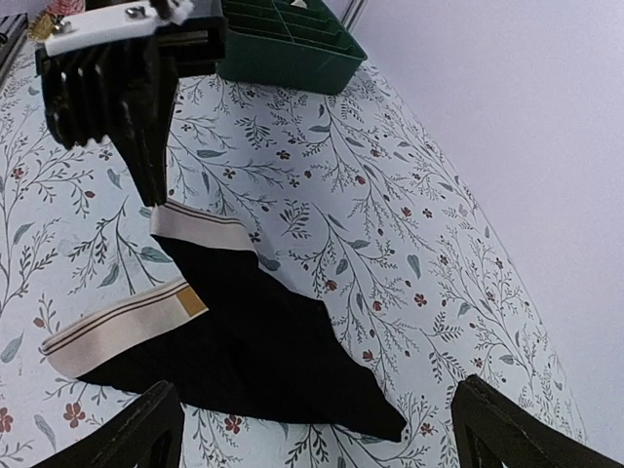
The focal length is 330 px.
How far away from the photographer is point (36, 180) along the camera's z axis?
0.252 metres

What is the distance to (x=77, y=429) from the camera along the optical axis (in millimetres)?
168

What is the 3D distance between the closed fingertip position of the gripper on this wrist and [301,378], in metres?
0.170

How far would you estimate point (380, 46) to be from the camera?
0.658 metres

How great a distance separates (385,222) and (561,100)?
0.325 meters

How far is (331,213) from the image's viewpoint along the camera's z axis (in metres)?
0.377

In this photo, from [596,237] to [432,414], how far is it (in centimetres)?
33.2

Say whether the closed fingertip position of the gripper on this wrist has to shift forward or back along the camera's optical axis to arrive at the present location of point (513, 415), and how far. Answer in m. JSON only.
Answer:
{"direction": "back", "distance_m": 0.030}

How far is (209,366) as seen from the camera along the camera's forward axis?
229 millimetres

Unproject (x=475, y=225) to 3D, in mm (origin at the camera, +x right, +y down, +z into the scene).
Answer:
(255, -9, 481)

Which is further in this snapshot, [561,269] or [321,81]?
[321,81]

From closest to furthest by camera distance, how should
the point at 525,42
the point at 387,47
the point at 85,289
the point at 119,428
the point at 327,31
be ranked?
1. the point at 119,428
2. the point at 85,289
3. the point at 525,42
4. the point at 327,31
5. the point at 387,47

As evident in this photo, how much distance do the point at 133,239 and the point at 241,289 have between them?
0.362 ft

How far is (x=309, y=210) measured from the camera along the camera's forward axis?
36.7cm

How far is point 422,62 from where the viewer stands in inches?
22.43

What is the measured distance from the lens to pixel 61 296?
0.703 feet

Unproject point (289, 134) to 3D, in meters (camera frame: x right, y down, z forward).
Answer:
(-0.032, -0.130, 0.428)

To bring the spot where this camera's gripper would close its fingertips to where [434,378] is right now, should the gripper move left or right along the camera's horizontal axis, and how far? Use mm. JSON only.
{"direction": "right", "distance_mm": 124}

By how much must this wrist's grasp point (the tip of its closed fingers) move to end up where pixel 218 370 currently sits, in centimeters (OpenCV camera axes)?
(-7.3, 5.3, 13.7)

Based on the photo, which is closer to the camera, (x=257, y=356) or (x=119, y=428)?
(x=119, y=428)

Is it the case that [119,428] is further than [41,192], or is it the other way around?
[41,192]

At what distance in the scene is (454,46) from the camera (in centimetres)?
49.9

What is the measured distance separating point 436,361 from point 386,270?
11.4 cm

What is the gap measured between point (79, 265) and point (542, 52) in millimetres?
635

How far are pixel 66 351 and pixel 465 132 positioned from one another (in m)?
0.616

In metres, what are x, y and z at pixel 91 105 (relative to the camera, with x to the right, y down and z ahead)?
(-0.059, -0.033, 0.070)

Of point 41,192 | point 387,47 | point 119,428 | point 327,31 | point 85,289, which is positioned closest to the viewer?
point 119,428
